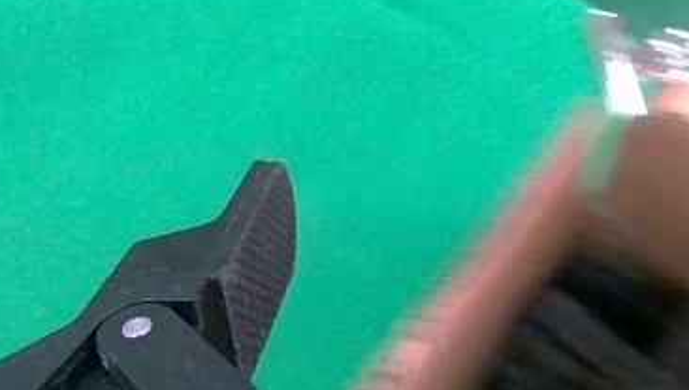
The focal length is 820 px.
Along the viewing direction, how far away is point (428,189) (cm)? ~47.9 centimeters
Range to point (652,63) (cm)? ~46.9 centimeters
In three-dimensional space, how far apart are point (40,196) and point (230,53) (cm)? ~14.0 centimeters
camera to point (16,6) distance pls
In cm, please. ~56.9 centimeters
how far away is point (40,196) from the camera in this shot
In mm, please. ~533 millimeters
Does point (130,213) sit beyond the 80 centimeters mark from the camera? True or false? false
